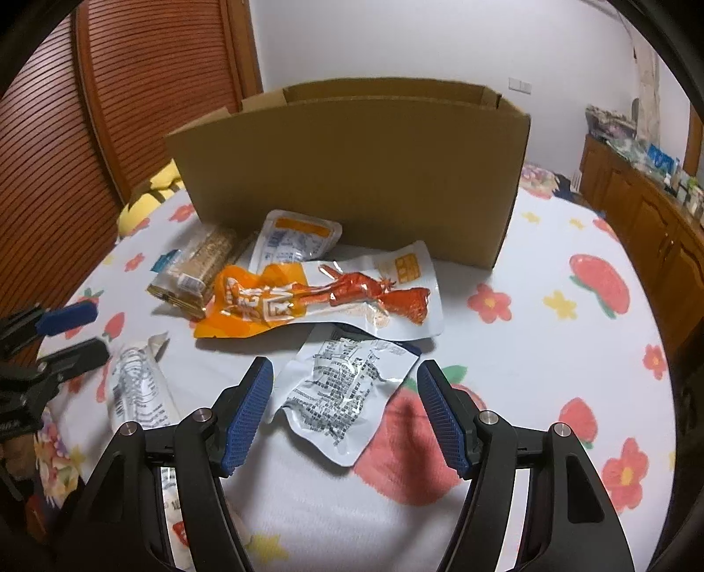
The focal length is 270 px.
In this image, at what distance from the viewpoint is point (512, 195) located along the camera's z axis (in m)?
0.139

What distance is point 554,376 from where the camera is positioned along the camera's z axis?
0.125 metres

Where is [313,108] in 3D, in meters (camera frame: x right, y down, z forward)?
(-0.019, -0.113, 0.140)

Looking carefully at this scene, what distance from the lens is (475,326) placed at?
0.160 metres

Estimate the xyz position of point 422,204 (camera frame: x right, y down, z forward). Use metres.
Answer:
(0.052, -0.058, 0.171)

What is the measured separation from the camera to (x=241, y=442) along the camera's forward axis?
2.99 inches

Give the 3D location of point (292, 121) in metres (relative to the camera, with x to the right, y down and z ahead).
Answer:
(-0.034, -0.112, 0.151)

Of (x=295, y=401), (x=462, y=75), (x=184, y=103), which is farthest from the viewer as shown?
(x=462, y=75)

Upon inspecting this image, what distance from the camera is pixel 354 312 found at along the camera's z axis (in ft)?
0.514

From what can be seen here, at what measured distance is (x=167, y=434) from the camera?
0.065m

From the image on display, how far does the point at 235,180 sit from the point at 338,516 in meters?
0.251

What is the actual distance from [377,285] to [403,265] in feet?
0.080

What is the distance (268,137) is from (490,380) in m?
0.215

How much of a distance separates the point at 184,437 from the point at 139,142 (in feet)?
3.188

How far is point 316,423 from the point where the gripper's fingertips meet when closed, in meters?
0.032

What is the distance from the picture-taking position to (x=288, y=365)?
14.4 centimetres

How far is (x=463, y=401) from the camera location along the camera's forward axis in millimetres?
84

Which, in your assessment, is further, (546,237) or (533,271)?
(546,237)

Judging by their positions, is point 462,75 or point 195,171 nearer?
point 195,171

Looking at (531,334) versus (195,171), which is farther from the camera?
(195,171)

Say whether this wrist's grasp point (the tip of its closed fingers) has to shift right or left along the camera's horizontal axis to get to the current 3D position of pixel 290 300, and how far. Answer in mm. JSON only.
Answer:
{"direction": "left", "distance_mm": 36}

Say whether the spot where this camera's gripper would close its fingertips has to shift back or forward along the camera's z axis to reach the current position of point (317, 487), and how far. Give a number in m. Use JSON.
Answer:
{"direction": "back", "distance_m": 0.022}

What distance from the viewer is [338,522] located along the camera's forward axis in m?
0.093

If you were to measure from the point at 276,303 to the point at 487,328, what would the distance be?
137 mm

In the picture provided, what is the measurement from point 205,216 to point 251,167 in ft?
0.357

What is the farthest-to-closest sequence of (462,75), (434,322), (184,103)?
(462,75)
(184,103)
(434,322)

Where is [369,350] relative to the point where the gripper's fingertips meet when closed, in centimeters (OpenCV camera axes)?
(1.2, -0.5, 1.0)
